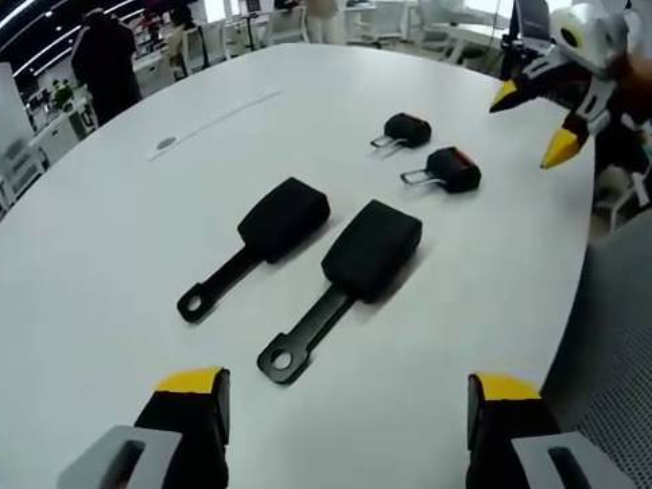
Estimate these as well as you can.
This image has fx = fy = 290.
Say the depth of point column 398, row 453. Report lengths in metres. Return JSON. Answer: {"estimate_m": 0.137}
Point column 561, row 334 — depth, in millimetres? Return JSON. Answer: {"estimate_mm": 162}
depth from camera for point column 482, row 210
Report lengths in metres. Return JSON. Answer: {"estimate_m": 0.252}
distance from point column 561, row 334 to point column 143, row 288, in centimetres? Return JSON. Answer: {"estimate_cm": 37.1}
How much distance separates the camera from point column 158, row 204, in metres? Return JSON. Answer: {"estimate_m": 0.313}
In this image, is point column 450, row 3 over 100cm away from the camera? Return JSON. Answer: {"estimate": true}
